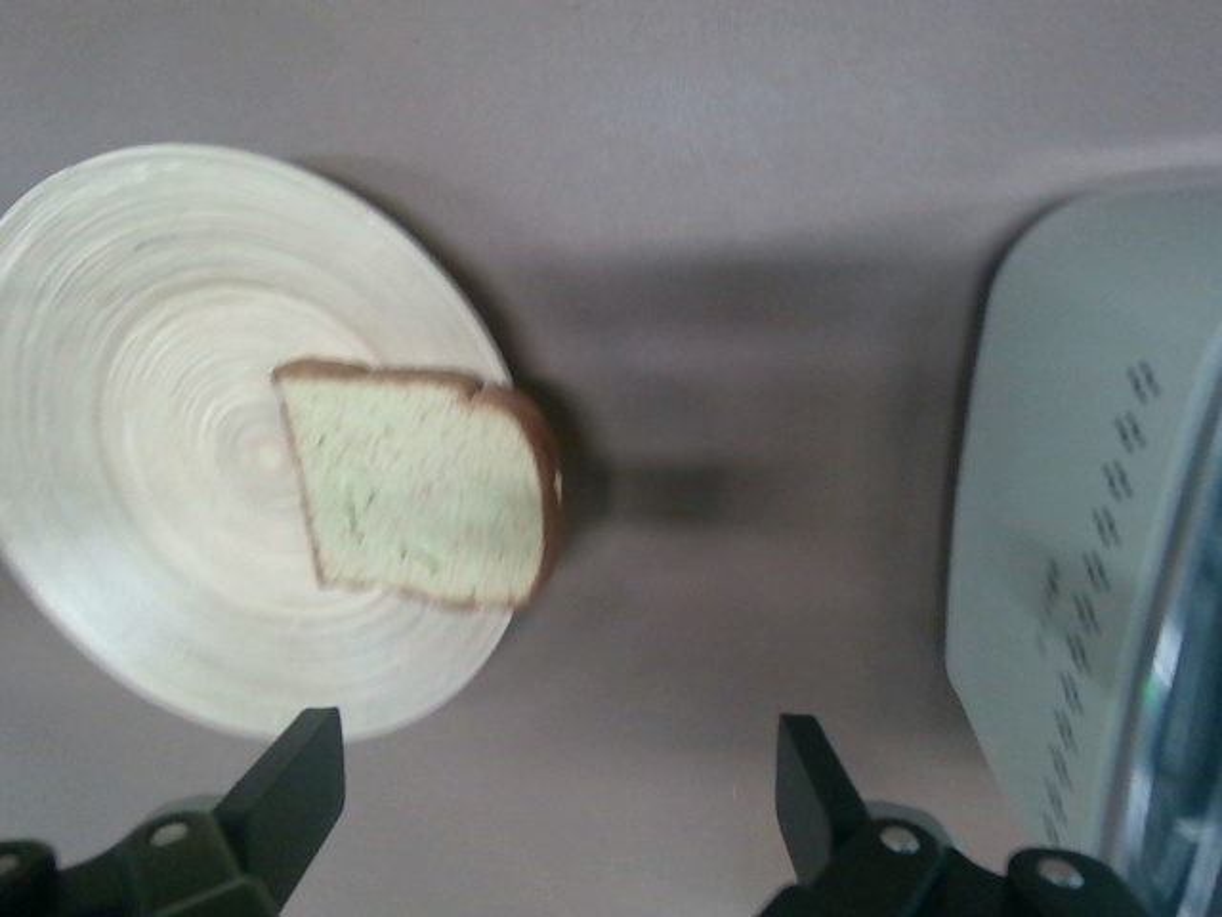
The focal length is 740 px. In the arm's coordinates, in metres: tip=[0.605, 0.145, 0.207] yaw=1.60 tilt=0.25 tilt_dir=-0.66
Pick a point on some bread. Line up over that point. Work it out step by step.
Bread: pixel (430, 476)
Going straight down, the gripper lands at: (660, 451)
Gap right in the image ≈ -0.102 m
Gap up in the image ≈ -0.003 m
Image right, in the arm's axes = (cos(yaw), sin(yaw)) = (cos(1.60), sin(1.60)) = (-0.029, 1.000)
Image up, in the arm's axes = (-sin(yaw), cos(yaw)) = (-1.000, -0.029)
Move = gap right * image right + gap up * image up = -0.102 * (-0.029, 1.000) + (-0.003) * (-1.000, -0.029) = (0.006, -0.102) m
Target = tip + move = (0.605, 0.145) + (0.006, -0.102) = (0.611, 0.043) m
Length of the move = sqrt(0.006^2 + (-0.102)^2) = 0.102 m
Lined up already (within 0.02 m)? 0.102 >= 0.02, so no
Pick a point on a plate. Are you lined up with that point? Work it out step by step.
Plate: pixel (172, 272)
Going straight down, the gripper lands at: (660, 451)
Gap right in the image ≈ -0.237 m
Gap up in the image ≈ 0.087 m
Image right, in the arm's axes = (cos(yaw), sin(yaw)) = (cos(1.60), sin(1.60)) = (-0.029, 1.000)
Image up, in the arm's axes = (-sin(yaw), cos(yaw)) = (-1.000, -0.029)
Move = gap right * image right + gap up * image up = -0.237 * (-0.029, 1.000) + 0.087 * (-1.000, -0.029) = (-0.080, -0.240) m
Target = tip + move = (0.605, 0.145) + (-0.080, -0.240) = (0.525, -0.095) m
Length of the move = sqrt((-0.080)^2 + (-0.240)^2) = 0.253 m
Lined up (within 0.02 m)? 0.253 >= 0.02, so no
